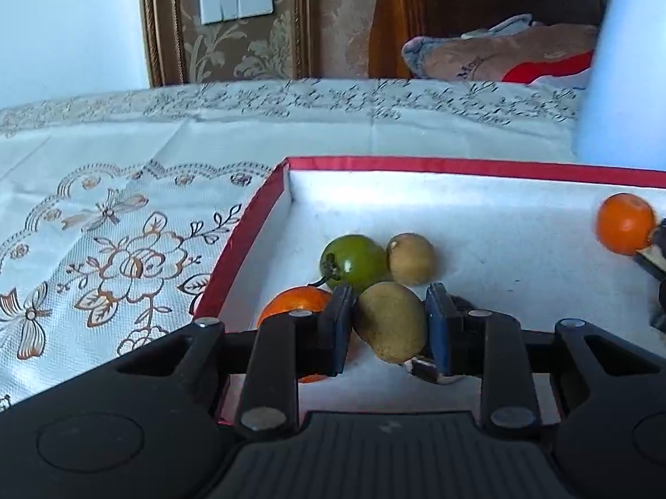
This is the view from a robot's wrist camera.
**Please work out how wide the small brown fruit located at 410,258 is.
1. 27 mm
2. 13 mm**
1.

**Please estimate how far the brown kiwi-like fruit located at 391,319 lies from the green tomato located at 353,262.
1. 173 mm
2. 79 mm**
2.

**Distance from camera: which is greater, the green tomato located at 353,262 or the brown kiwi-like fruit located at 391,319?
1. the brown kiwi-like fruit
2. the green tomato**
2.

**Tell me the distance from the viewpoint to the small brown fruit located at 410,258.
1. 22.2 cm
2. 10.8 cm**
1.

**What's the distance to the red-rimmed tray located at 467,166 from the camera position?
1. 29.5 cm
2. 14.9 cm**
1.

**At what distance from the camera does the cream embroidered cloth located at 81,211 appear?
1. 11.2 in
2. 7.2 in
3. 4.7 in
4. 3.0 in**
1.

